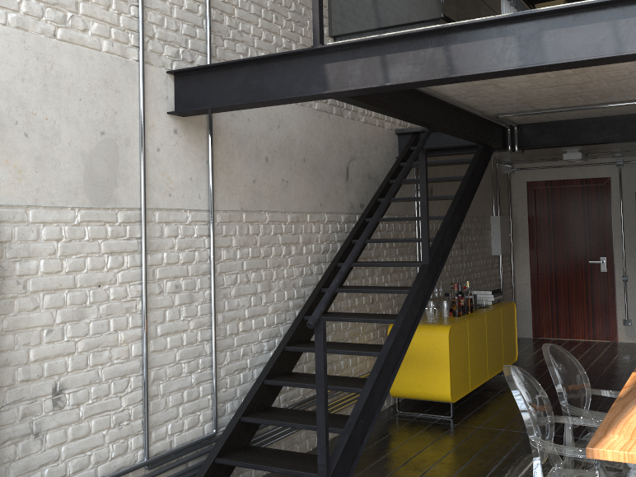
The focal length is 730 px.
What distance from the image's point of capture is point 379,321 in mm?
4611

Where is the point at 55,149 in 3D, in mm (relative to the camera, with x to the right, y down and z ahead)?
(-1215, -413, 3373)

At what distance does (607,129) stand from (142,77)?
13.0ft

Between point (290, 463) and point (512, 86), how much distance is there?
8.73ft

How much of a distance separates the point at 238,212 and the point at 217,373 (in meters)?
1.00

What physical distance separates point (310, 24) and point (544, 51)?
8.98 ft

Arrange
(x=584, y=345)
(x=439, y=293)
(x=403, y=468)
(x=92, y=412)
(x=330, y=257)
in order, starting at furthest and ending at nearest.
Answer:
(x=584, y=345) → (x=439, y=293) → (x=330, y=257) → (x=403, y=468) → (x=92, y=412)

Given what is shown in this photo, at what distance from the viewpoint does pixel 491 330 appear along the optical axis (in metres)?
7.17

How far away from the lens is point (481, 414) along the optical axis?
625 centimetres

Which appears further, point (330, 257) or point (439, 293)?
point (439, 293)

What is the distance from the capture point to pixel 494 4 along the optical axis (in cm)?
413

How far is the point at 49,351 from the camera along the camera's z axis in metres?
3.35

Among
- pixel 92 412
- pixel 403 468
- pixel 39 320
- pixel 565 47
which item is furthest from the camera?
pixel 403 468

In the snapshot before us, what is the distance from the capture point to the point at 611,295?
9.84m

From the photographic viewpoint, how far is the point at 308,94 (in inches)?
141

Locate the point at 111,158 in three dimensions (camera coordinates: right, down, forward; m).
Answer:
(-1.04, -0.40, 3.68)

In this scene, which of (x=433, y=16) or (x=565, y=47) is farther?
(x=433, y=16)

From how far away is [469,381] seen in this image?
654 cm

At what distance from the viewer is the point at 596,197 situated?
392 inches

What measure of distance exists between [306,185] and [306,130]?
0.41 m

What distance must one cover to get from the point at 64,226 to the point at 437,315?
149 inches

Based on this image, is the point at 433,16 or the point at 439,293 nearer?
the point at 433,16

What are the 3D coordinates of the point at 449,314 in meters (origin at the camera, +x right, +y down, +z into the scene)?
(1.22, 0.70, 6.78)
